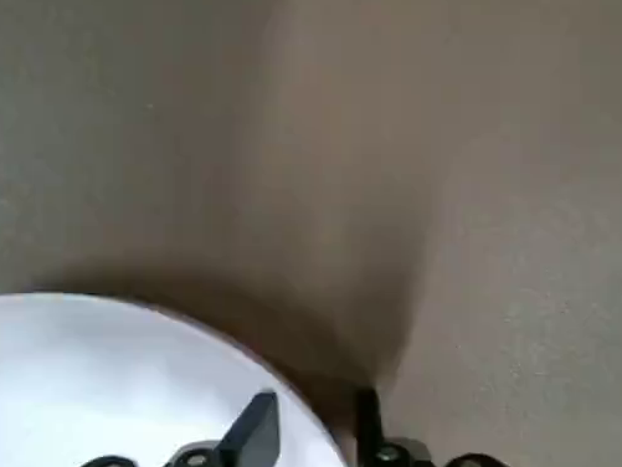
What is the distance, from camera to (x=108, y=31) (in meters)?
0.134

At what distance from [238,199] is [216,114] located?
0.024m

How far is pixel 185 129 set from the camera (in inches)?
5.43

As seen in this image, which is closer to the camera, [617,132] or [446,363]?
[617,132]

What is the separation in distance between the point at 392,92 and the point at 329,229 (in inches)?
1.65

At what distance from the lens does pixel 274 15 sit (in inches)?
5.06

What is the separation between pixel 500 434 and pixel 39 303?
144 mm

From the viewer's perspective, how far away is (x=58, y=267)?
152 millimetres

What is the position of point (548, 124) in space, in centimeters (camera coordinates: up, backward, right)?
(3.0, -12.7, 6.5)

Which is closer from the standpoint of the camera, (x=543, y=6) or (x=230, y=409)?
(x=543, y=6)

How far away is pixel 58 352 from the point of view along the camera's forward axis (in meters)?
0.142

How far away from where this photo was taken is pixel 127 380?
0.472ft

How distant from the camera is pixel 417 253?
139 mm

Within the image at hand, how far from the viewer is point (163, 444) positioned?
14.9 centimetres

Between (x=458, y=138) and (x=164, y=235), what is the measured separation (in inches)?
3.53

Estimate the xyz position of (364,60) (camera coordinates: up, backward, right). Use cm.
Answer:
(4.6, -12.9, 1.4)

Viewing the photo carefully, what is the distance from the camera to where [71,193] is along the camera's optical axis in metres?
0.146

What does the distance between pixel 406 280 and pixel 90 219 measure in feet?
0.315

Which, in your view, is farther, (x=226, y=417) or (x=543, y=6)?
(x=226, y=417)

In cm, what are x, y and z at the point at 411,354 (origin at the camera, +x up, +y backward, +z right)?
(-3.8, -14.7, 3.1)
